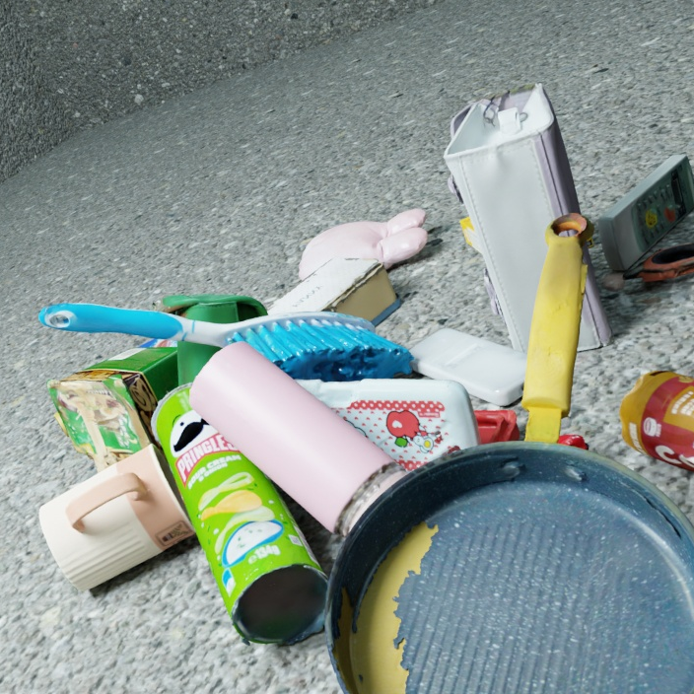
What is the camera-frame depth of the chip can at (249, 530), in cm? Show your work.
Edges: (180, 386), (296, 642)
Real size parallel to the image plane ≈ 20.8 cm
Size in pixels = √((296 - 180)² + (642 - 386)²) = 281 px
Focal length ≈ 900 px
Depth = focal length · real size / size in pixels = 900 · 20.8 / 281 = 66.6 cm
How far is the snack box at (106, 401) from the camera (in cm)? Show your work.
Edges: (55, 417), (177, 368)
Real size parallel to the image plane ≈ 12.9 cm
Size in pixels = √((177 - 55)² + (417 - 368)²) = 131 px
Depth = focal length · real size / size in pixels = 900 · 12.9 / 131 = 88.6 cm
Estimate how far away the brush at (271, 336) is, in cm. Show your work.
Edges: (56, 329), (394, 343)
Real size parallel to the image plane ≈ 29.3 cm
Size in pixels = √((394 - 56)² + (343 - 329)²) = 338 px
Depth = focal length · real size / size in pixels = 900 · 29.3 / 338 = 78.0 cm
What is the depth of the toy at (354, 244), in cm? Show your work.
Edges: (300, 261), (427, 233)
Real size parallel to the image plane ≈ 15.4 cm
Size in pixels = √((427 - 300)² + (261 - 233)²) = 130 px
Depth = focal length · real size / size in pixels = 900 · 15.4 / 130 = 106.6 cm
